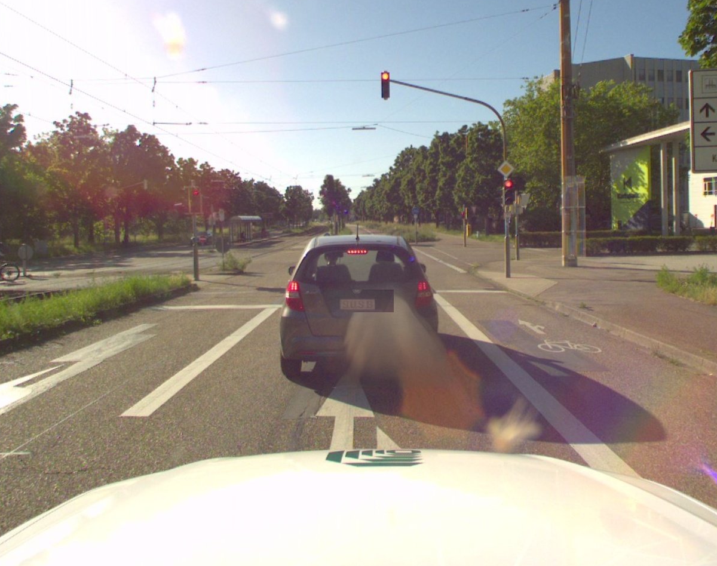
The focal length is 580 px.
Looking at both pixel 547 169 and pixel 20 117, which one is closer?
pixel 20 117

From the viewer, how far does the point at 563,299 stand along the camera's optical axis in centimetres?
1208

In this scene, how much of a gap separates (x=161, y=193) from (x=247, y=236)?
39.1 feet

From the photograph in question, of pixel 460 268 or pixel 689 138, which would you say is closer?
pixel 689 138

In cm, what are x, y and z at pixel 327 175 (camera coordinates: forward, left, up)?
(5580, 288, 1046)

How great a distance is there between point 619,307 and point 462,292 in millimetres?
4769

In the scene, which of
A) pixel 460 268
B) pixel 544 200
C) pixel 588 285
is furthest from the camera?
pixel 544 200

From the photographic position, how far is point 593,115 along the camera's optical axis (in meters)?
53.4

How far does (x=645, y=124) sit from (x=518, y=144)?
14.5 meters

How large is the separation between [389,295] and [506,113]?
2213 inches

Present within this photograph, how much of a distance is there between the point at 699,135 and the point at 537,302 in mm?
4538

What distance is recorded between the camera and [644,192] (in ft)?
156

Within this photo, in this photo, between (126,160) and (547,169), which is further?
(126,160)

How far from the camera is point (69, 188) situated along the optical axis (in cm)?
5279

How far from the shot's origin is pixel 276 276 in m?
20.6

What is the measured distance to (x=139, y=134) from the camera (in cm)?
6900

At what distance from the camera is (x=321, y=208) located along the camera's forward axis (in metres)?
57.3

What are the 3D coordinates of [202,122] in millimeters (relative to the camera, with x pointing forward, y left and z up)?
(21266, 5806, 5938)

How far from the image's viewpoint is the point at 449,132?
77.0 meters

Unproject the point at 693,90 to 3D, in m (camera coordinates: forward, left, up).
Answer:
(9.76, -5.87, 3.32)

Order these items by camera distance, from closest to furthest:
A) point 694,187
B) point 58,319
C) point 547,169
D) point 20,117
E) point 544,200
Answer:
1. point 58,319
2. point 20,117
3. point 547,169
4. point 544,200
5. point 694,187

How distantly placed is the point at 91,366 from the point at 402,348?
12.2 feet

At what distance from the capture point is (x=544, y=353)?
7385 mm
